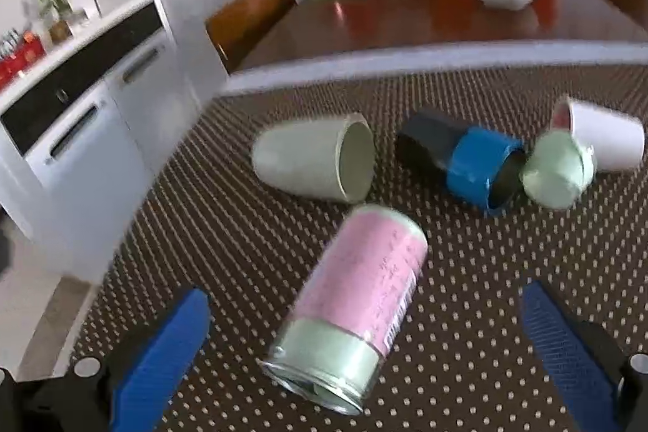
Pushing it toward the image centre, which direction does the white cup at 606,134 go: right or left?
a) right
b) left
b

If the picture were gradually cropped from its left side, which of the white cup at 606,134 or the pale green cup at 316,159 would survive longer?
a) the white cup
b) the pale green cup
a

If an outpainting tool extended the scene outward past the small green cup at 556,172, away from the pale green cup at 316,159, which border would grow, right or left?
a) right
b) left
a

